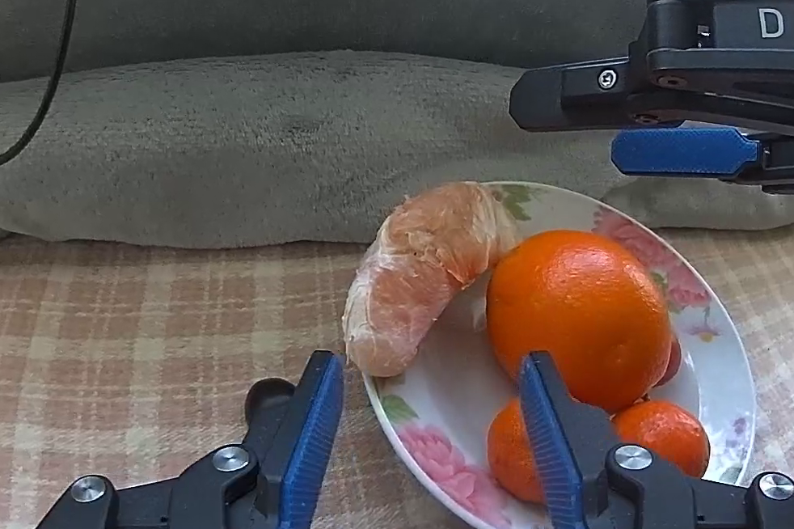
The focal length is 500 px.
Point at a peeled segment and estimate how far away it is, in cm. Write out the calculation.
Position in the image: (439, 239)
Edges: (377, 236), (449, 301)
Size in pixels = sqrt((449 - 377)**2 + (301 - 236)**2) = 97 px
Actual size ~ 3.3 cm
Depth = focal length * actual size / size in pixels = 500 * 3.3 / 97 = 17.0 cm
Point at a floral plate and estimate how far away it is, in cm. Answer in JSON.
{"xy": [434, 411], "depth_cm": 16.5}
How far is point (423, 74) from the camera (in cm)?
22.0
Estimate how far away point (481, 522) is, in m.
0.126
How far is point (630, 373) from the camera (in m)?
0.154
